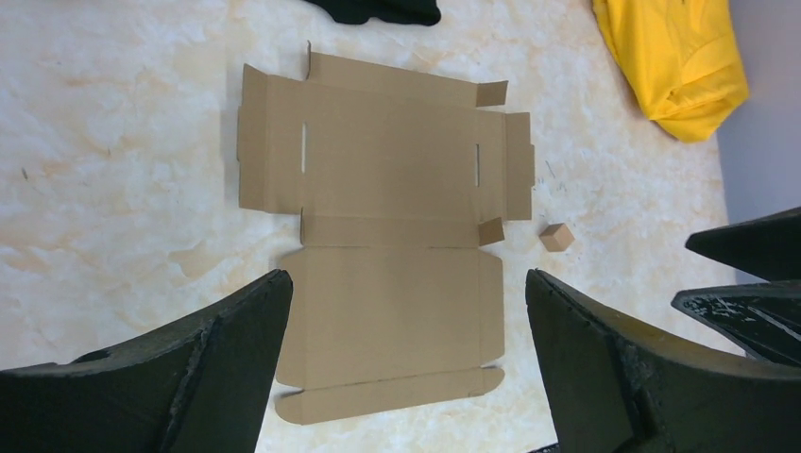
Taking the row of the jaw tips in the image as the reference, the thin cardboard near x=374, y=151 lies above it.
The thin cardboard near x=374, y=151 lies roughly 29cm from the fingertips.
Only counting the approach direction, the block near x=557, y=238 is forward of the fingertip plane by 22cm.
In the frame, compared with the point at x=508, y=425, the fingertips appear higher.
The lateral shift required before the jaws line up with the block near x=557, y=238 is 18cm to the right.
